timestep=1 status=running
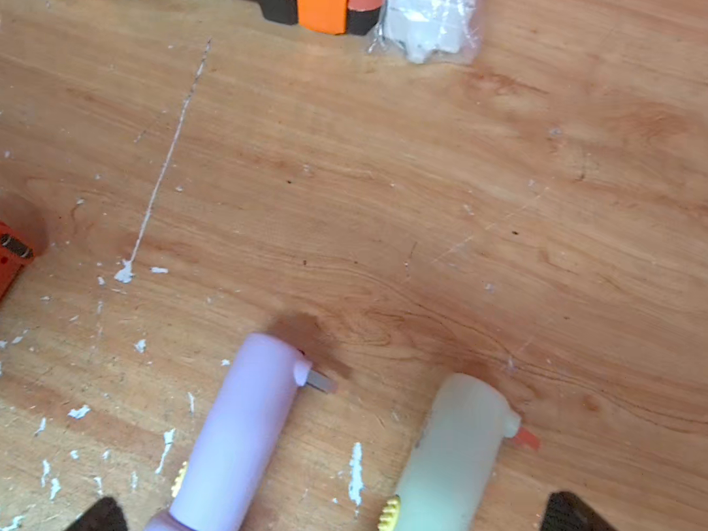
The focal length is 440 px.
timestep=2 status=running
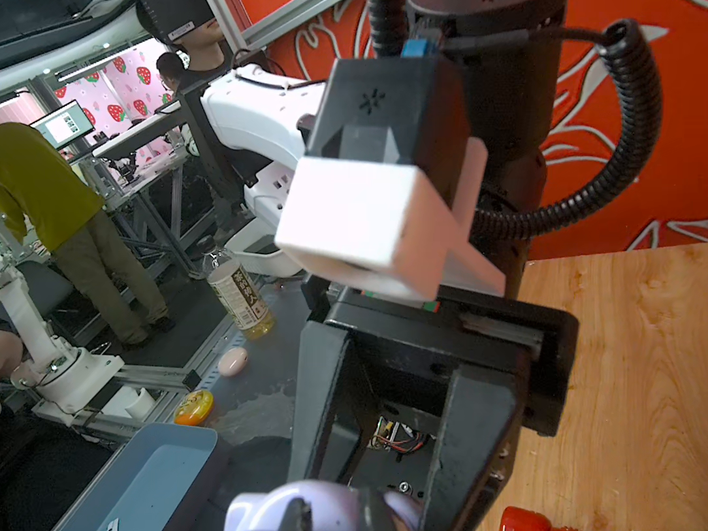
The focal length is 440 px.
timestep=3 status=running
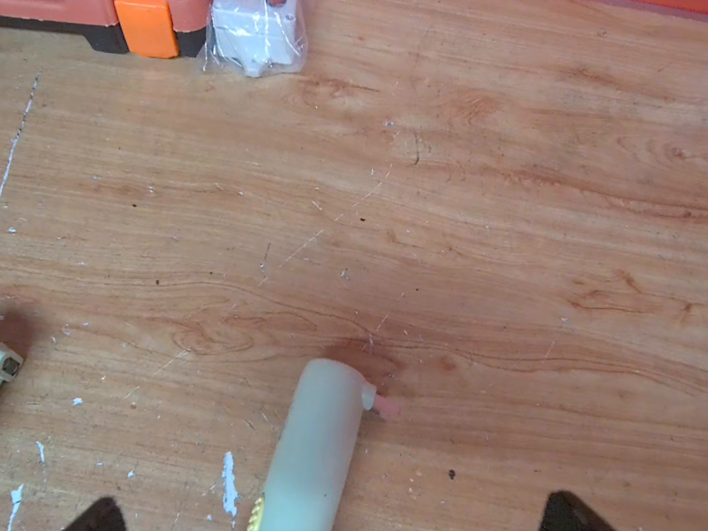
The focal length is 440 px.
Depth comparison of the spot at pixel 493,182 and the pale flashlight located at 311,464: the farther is the spot at pixel 493,182.
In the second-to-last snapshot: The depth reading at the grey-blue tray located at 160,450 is 654 mm.
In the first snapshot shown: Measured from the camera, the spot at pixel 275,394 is 217 mm away.
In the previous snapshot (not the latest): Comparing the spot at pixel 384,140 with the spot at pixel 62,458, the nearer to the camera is the spot at pixel 384,140.
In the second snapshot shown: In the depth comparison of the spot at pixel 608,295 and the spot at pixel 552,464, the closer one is the spot at pixel 552,464.
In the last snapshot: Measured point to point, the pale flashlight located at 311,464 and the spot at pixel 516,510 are 119 mm apart.
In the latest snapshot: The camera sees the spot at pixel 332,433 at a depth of 211 mm.
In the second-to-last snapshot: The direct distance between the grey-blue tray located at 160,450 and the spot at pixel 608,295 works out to 653 mm.
